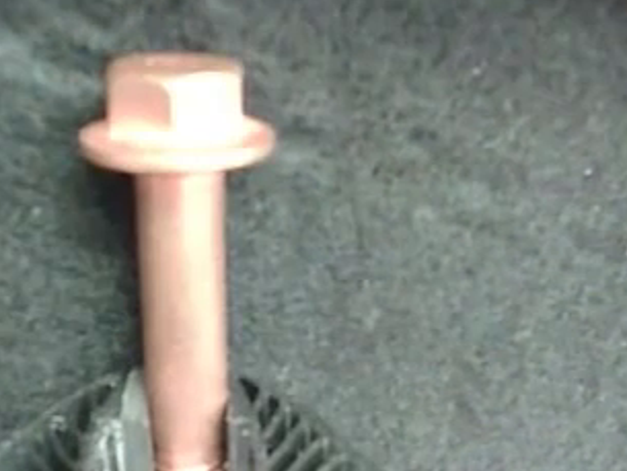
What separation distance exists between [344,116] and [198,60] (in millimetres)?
20

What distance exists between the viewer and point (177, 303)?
0.11m

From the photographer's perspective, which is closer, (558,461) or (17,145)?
(17,145)

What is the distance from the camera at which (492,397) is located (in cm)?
12.8

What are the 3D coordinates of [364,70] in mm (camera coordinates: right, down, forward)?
(6, -19, 112)

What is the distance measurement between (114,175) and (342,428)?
0.05 m

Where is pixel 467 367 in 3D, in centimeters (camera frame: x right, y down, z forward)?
(2.1, 1.8, 12.6)

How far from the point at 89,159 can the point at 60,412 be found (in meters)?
0.03

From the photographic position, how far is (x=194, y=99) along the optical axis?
0.10 metres

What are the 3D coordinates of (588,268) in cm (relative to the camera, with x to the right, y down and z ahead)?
(3.7, 0.4, 12.7)

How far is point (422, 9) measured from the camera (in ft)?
0.37

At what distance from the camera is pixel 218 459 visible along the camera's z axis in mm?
113

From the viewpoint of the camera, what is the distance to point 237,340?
117 mm

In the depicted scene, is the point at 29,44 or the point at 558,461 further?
the point at 558,461

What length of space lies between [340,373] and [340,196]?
0.077ft

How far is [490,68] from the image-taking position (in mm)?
116

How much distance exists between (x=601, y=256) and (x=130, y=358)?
0.208 feet

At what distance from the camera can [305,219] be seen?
0.12 meters

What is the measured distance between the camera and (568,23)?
0.383ft

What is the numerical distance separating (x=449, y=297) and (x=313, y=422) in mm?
27
